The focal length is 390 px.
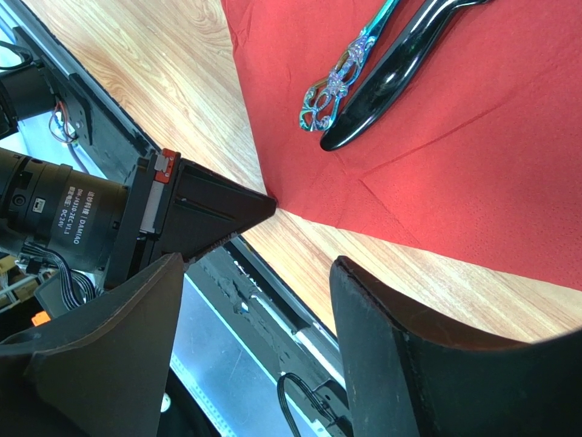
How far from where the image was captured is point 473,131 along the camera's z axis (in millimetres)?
167

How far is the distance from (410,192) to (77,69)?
444mm

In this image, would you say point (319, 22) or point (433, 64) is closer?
point (433, 64)

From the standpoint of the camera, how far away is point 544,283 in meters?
0.180

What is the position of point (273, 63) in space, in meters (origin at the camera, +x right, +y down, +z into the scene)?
(-0.010, -0.089, 0.223)

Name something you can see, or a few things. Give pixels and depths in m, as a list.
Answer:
- ornate bluish handle (332, 91): 0.199 m

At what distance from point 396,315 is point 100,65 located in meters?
0.416

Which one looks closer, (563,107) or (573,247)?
(563,107)

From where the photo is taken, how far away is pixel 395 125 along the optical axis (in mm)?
190

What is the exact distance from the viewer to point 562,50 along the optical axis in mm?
136

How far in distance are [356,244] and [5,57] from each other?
2.167ft

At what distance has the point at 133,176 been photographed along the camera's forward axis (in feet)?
0.689

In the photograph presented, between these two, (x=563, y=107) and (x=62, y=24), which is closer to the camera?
(x=563, y=107)

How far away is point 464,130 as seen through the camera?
170mm

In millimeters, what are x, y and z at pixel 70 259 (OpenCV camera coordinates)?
(-121, 22, 203)

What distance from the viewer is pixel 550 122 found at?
0.148 meters

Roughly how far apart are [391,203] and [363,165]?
0.083 feet

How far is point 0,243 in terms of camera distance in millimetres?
188
